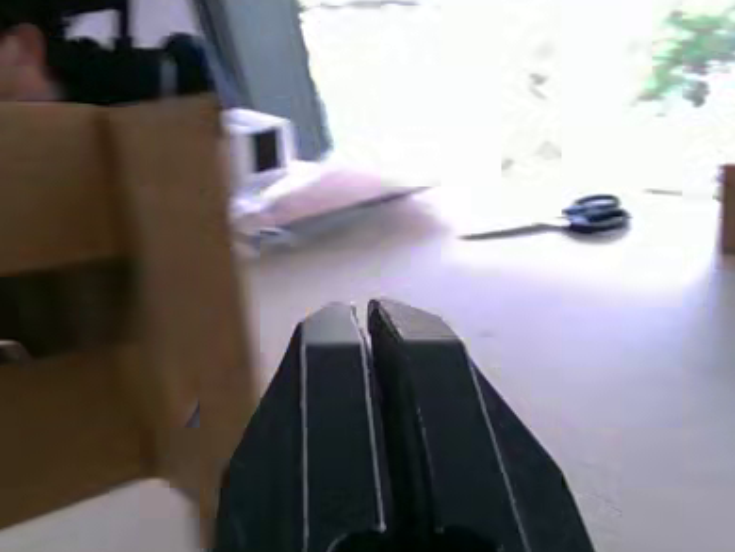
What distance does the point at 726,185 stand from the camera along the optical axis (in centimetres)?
48.2

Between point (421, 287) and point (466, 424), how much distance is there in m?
0.478

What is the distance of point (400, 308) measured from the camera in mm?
89

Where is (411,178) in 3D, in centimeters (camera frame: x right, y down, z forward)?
(4.0, -9.1, 69.2)

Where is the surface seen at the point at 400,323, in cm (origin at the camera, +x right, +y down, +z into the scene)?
(0.4, 0.5, 8.4)

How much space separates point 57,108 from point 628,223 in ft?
1.574

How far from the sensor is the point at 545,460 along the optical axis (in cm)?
6.9

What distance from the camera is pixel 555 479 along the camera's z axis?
67 mm

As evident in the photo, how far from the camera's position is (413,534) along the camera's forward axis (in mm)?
64

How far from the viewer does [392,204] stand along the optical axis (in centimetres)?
67.4

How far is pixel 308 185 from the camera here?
68.6cm

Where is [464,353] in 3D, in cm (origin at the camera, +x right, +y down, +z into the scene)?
(1.0, 0.8, 7.9)

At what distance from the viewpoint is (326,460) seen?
6.5cm

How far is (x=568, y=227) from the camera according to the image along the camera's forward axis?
572 mm
